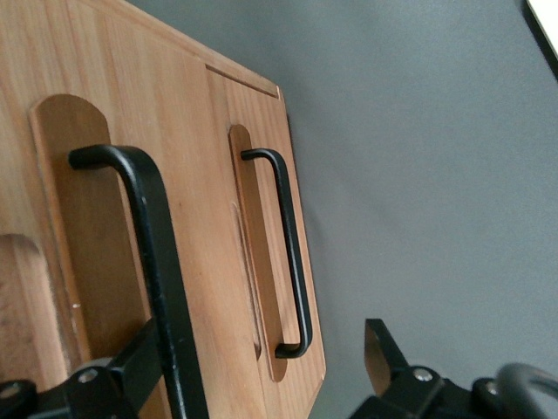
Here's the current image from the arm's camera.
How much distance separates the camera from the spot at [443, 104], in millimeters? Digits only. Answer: 321
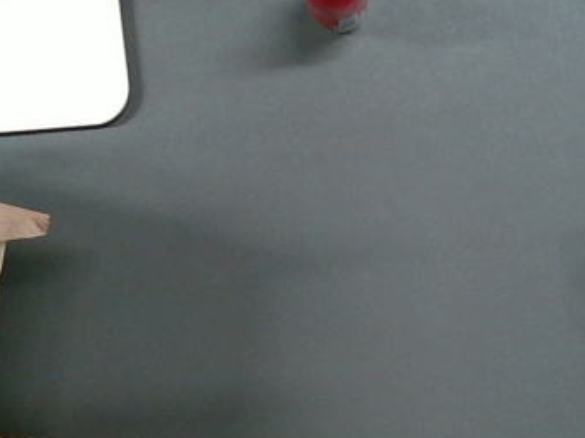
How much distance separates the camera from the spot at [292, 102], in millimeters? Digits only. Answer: 627
